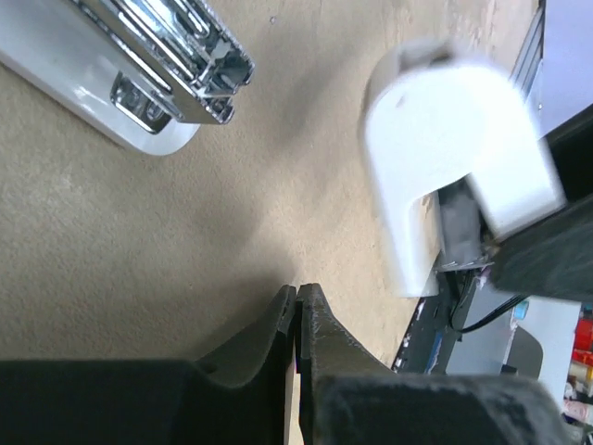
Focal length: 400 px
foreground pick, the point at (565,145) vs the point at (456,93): point at (456,93)
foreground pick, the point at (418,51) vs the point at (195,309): point at (418,51)
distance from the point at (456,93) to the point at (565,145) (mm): 48
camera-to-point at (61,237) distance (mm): 88
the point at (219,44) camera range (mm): 74
